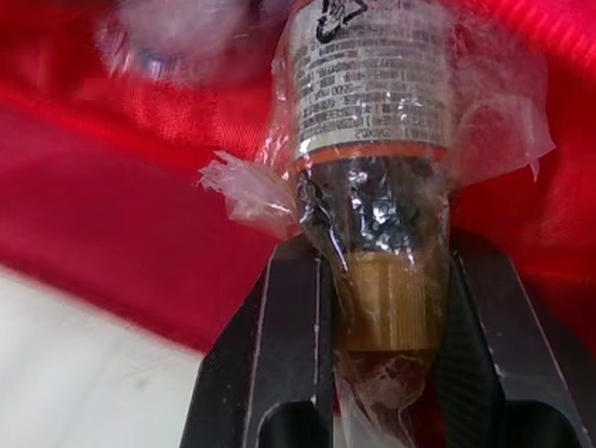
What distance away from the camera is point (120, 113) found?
0.412 feet

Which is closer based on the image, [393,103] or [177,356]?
[393,103]

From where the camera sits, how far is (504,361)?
2.41 inches

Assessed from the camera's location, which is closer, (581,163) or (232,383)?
(232,383)

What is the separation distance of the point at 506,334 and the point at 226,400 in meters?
0.033

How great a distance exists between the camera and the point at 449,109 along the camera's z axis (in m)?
0.079

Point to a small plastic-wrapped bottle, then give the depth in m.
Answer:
(372,86), 0.076 m

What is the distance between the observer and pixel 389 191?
7.5 cm

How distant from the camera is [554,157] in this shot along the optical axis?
9.0cm

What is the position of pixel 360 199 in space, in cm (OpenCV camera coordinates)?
(0.9, -0.3, 7.6)

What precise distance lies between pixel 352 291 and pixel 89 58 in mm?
91

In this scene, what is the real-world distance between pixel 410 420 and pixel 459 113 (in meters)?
0.046

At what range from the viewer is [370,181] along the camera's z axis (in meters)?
0.076

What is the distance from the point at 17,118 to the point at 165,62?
0.133 feet

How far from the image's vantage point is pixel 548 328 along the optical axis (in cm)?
6.4

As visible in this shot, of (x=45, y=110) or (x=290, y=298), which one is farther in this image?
(x=45, y=110)

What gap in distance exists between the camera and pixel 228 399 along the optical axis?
2.41 inches

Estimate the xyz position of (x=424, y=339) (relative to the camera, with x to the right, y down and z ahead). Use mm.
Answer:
(17, 16, 74)
